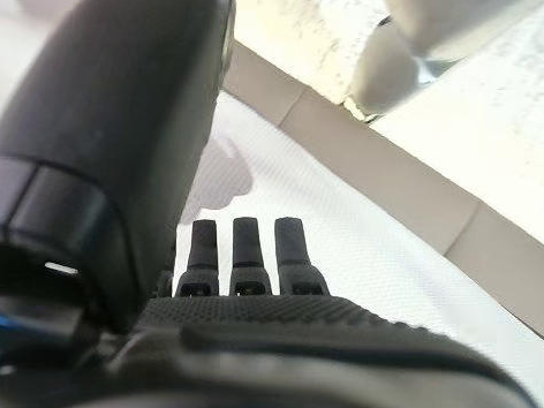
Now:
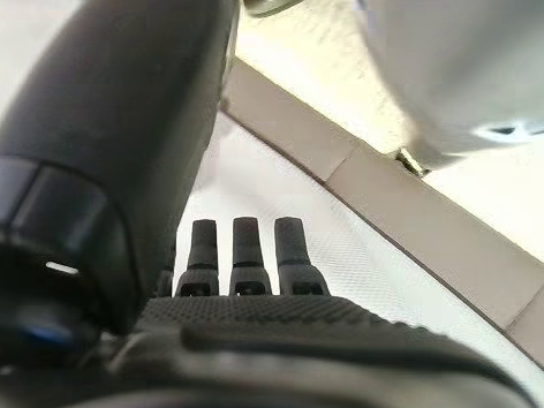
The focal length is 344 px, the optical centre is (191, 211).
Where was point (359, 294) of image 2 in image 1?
[321, 230]
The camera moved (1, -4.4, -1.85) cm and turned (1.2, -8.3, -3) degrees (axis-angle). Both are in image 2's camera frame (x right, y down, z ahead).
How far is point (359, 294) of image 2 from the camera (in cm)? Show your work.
Match in image 1: (321, 230)
Lens distortion: small
With the camera's turn undone = (321, 230) rotated by (-1.2, 8.3, 3) degrees = (380, 247)
Disparity in y = 247 − 294 = -47 px
Pixels from centre = 247 − 211 = 36 px
Depth = (focal length × move down − pixels from centre × move ahead) / disparity = (344 × (-4.4) − 36 × (-1.85)) / (-47) = (-1513.6 − (-66.6)) / (-47) = -1447 / (-47) = 30.8 cm
